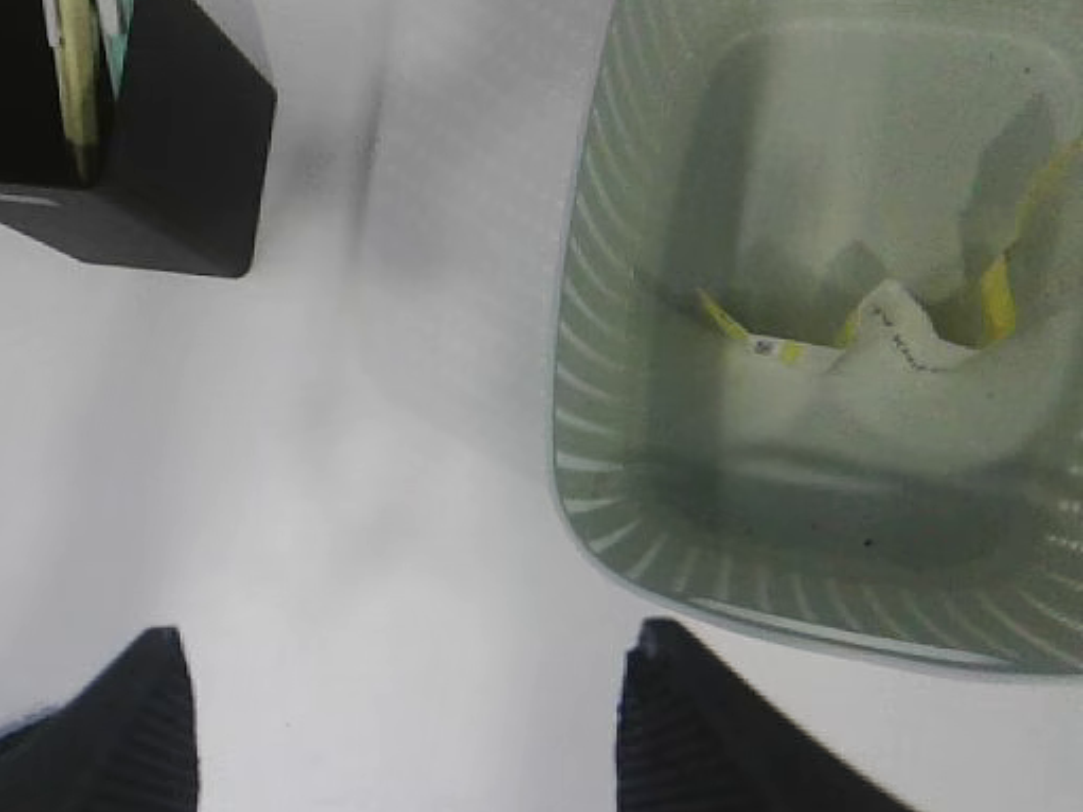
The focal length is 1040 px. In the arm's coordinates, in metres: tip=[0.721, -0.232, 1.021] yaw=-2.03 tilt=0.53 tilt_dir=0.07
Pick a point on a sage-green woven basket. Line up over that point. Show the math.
Sage-green woven basket: at (660, 560)
Where the gripper would land: (584, 529)
Gap right in the picture ≈ 0.025 m
Gap up in the picture ≈ -0.005 m
Picture right, in the arm's axes = (cos(yaw), sin(yaw)) = (cos(-2.03), sin(-2.03)) = (-0.443, -0.896)
Picture up, in the arm's axes = (-sin(yaw), cos(yaw)) = (0.896, -0.443)
Move = gap right × picture right + gap up × picture up = 0.025 × (-0.443, -0.896) + (-0.005) × (0.896, -0.443) = (-0.016, -0.020) m
Goal = tip + move = (0.721, -0.232) + (-0.016, -0.020) = (0.705, -0.252) m
Length of the move = √((-0.016)² + (-0.020)²) = 0.026 m
Lined up already (within 0.02 m)? 0.026 ≥ 0.02, so no
